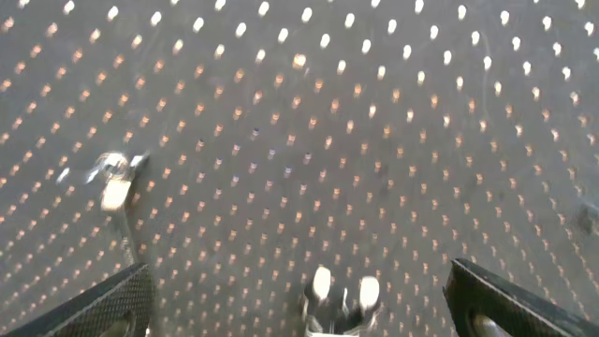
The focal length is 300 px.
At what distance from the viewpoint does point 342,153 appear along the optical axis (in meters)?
0.217

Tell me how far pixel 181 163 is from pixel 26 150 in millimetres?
114

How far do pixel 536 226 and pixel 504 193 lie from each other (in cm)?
4.4

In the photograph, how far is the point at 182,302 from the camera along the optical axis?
0.289m

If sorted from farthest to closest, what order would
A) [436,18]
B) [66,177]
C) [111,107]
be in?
[66,177] > [111,107] > [436,18]

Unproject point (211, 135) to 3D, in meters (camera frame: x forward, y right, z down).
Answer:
(0.212, -0.057, -0.024)

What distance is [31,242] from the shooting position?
0.261 metres

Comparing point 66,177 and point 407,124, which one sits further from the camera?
point 66,177

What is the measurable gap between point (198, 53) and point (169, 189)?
0.343 ft

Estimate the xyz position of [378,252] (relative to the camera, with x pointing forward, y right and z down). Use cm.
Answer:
(25.5, 7.2, 7.0)

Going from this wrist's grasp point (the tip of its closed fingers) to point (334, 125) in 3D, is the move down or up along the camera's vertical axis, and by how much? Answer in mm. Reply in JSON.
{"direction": "up", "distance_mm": 66}

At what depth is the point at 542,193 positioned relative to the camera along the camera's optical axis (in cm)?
22.7

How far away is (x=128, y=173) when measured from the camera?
210 millimetres

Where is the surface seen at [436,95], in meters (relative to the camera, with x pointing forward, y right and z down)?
(0.198, 0.094, -0.048)

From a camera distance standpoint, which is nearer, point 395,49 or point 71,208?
point 395,49

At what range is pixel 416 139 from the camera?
0.695 feet

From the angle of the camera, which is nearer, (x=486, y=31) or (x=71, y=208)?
(x=486, y=31)

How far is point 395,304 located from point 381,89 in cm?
20.1

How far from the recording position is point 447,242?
0.249m

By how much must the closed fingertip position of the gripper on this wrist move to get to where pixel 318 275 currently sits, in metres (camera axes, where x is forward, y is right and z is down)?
(0.116, 0.018, 0.039)

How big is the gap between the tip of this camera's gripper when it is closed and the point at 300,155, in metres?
0.130

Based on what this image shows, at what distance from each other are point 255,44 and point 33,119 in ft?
0.545

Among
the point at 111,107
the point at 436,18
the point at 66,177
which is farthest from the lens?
the point at 66,177

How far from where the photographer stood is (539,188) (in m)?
0.226

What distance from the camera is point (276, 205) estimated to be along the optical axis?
9.34 inches

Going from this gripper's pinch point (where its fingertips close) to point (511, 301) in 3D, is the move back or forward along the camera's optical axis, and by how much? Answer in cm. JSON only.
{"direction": "back", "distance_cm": 3.0}

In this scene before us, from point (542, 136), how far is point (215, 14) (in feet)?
0.760
